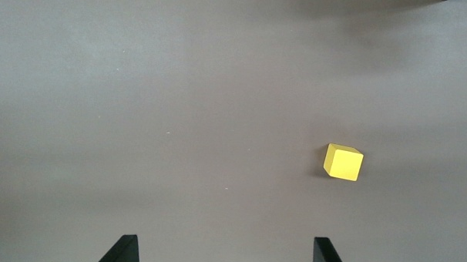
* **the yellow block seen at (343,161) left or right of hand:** Right
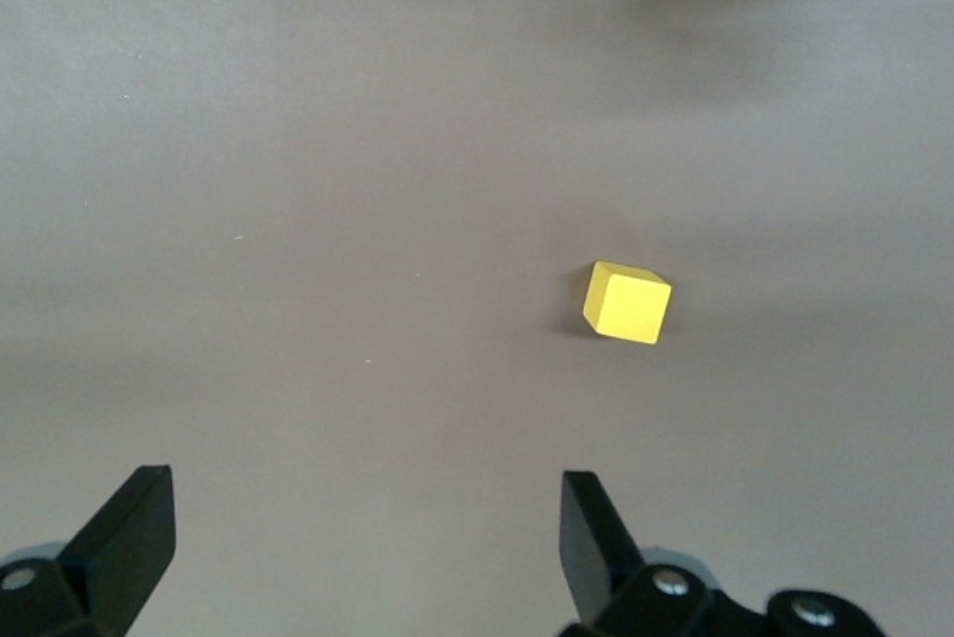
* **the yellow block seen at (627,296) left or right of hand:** Right
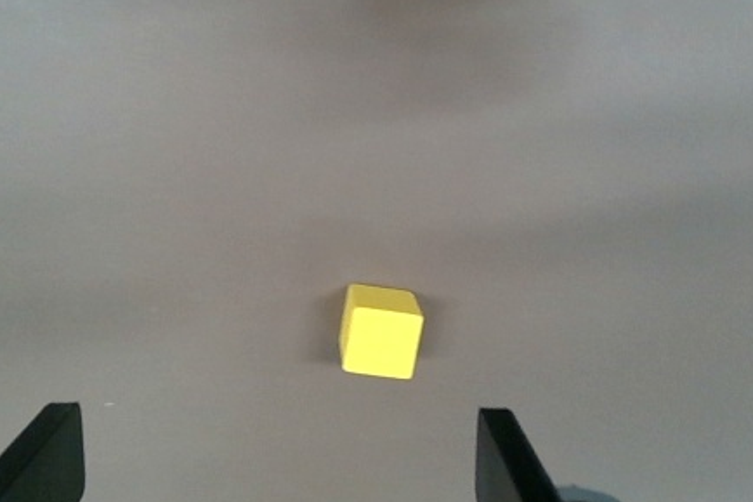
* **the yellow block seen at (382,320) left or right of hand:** Right
